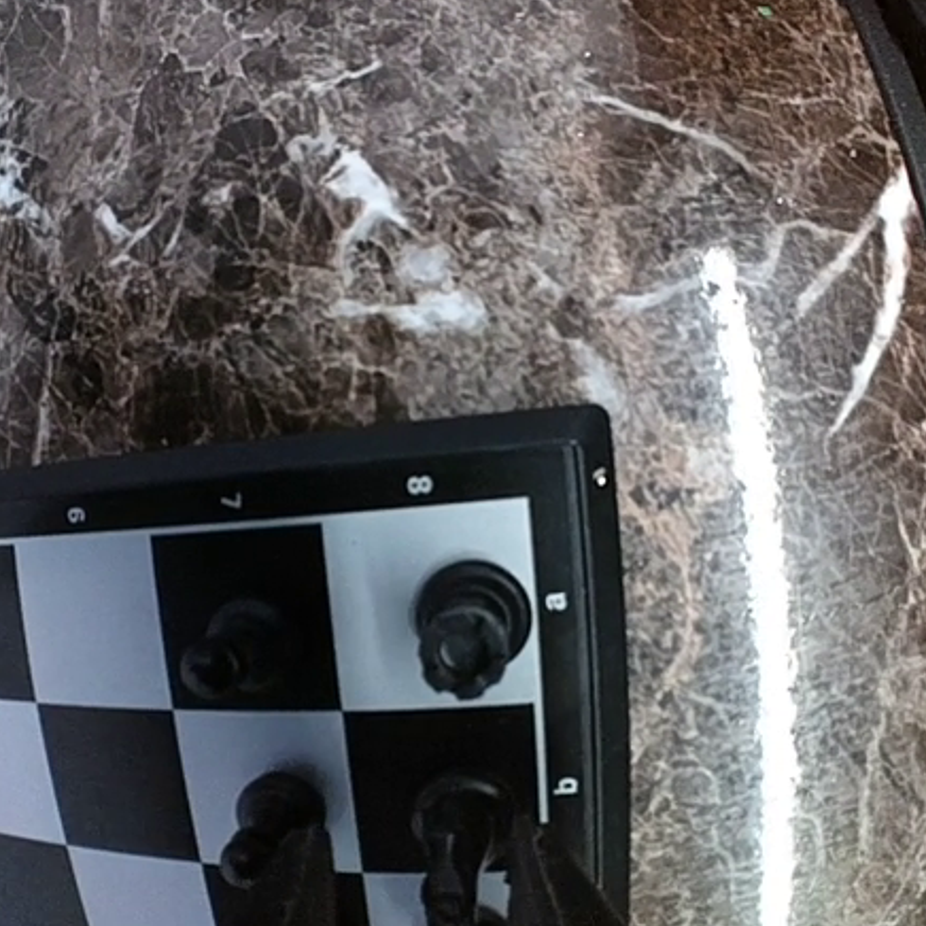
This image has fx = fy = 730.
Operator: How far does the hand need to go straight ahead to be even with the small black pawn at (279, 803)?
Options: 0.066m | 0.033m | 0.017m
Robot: 0.017m
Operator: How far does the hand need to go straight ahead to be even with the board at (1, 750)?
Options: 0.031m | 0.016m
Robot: 0.031m
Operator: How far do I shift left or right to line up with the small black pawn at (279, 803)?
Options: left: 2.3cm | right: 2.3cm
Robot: left: 2.3cm
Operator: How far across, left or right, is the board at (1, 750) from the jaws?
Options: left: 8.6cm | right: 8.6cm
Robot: left: 8.6cm
